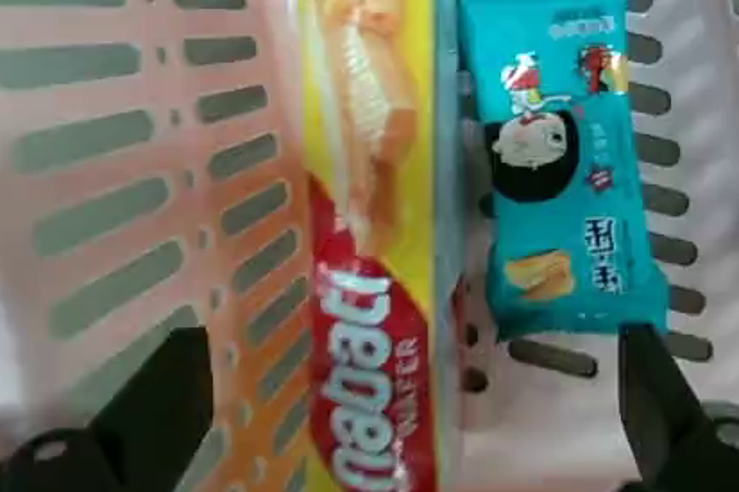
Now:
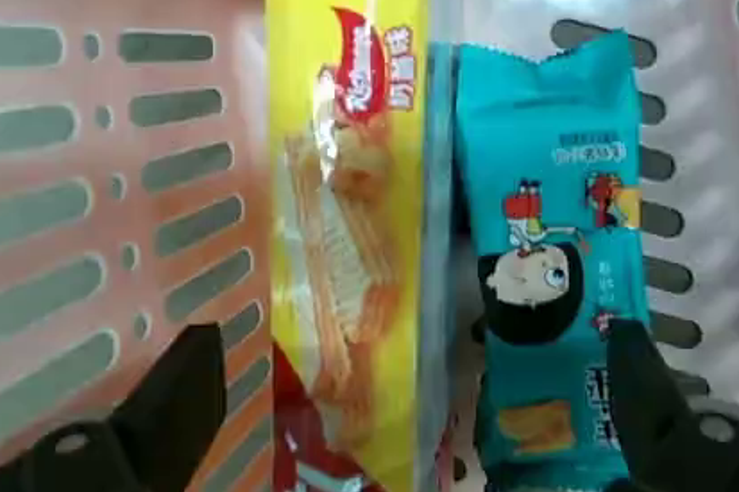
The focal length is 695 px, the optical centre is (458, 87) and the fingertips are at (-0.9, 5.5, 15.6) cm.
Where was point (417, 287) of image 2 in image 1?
[431, 114]
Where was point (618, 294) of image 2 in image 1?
[610, 152]
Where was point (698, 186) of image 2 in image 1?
[683, 68]
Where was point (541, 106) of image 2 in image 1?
out of view
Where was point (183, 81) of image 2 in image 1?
out of view
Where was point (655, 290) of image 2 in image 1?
[647, 164]
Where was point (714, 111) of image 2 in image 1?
out of view
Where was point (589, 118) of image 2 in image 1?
out of view
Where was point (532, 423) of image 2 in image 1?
[536, 271]
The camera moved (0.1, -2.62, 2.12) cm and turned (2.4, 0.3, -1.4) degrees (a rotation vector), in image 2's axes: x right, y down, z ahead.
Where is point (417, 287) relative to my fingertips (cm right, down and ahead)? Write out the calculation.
Match in image 1: (431, 114)
Lens distortion: small
With the camera's turn undone = (431, 114) rotated by (-2.4, -0.3, 1.4) degrees = (426, 143)
Disparity in y = 143 - 287 = -144 px
Pixels from centre = 143 - 87 = 56 px
Depth = (focal length × move down - pixels from centre × move ahead) / disparity = (695 × (-2.62) - 56 × 2.12) / (-144) = (-1820.9 - 118.72) / (-144) = -1939.62 / (-144) = 13.5 cm
Right of the camera = (x - centre x) × depth / focal length = (417 - 458) × 13.5 / 695 = -0.8 cm
Down from the camera = (y - centre y) × depth / focal length = (287 - 87) × 13.5 / 695 = 3.9 cm
From the fingertips = (right, down, depth) - fingertips = (-0.8, 3.9, 13.5) - (-0.9, 5.5, 15.6) = (0.1, -1.6, -2.1) cm
Between the fingers? maybe
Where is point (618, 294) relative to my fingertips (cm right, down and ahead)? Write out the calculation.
Match in image 1: (610, 152)
Lens distortion: small
With the camera's turn undone = (610, 152) rotated by (-2.4, -0.3, 1.4) degrees = (605, 185)
Disparity in y = 185 - 294 = -109 px
Pixels from centre = 185 - 87 = 98 px
Depth = (focal length × move down - pixels from centre × move ahead) / disparity = (695 × (-2.62) - 98 × 2.12) / (-109) = (-1820.9 - 207.76) / (-109) = -2028.66 / (-109) = 18.6 cm
Right of the camera = (x - centre x) × depth / focal length = (618 - 458) × 18.6 / 695 = 4.3 cm
Down from the camera = (y - centre y) × depth / focal length = (294 - 87) × 18.6 / 695 = 5.5 cm
From the fingertips = (right, down, depth) - fingertips = (4.3, 5.5, 18.6) - (-0.9, 5.5, 15.6) = (5.2, 0.0, 3.0) cm
Between the fingers? no
